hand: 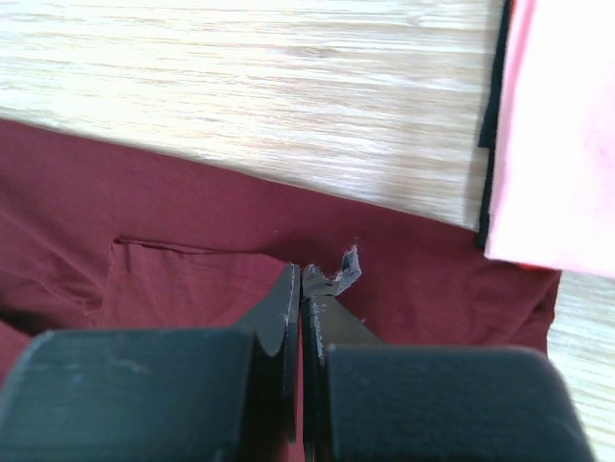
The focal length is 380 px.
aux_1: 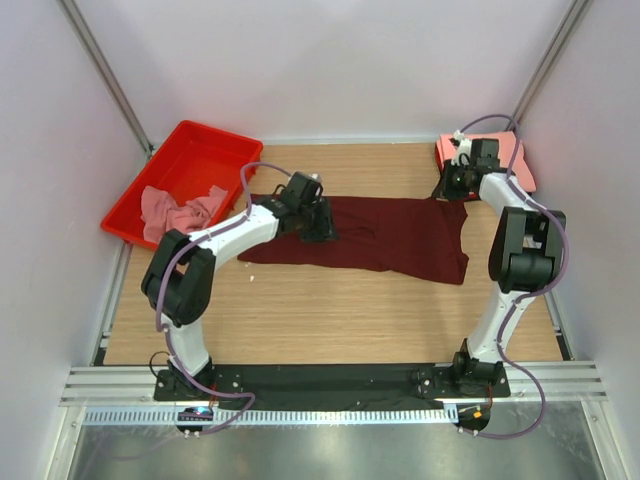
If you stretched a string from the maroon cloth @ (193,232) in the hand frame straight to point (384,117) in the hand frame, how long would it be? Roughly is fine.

13 cm

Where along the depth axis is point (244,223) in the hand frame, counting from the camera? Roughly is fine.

22 cm

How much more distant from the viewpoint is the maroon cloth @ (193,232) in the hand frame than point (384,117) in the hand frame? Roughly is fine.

4 cm

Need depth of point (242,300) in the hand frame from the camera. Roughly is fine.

23 cm

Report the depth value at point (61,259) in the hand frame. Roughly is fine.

26 cm

